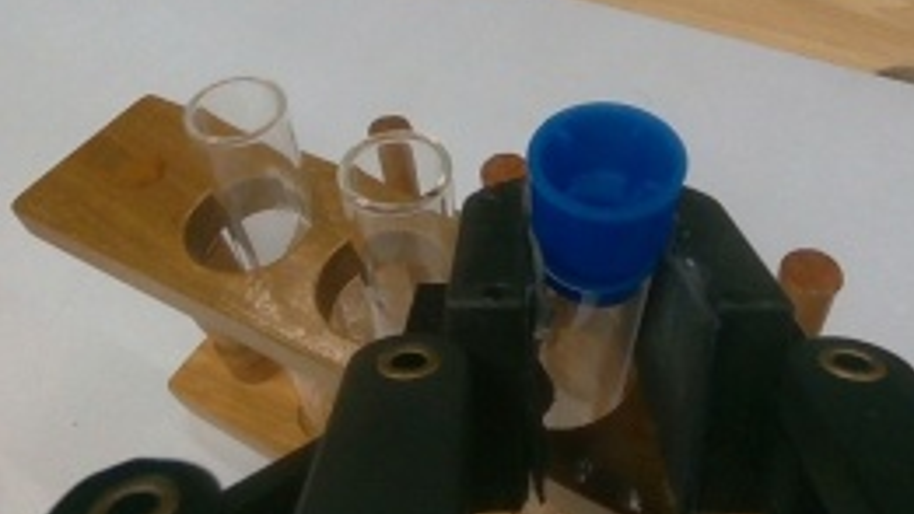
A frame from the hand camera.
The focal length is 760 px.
Where along the depth axis is the blue cap at (607,155), counting from the camera, in centimeters? Round it. 8 cm
Please tell me how long the blue cap at (607,155) is. Give it in centimeters. Round it. 2 cm
is the blue cap at (607,155) thinner than 3.2 cm across
Answer yes or no. Yes
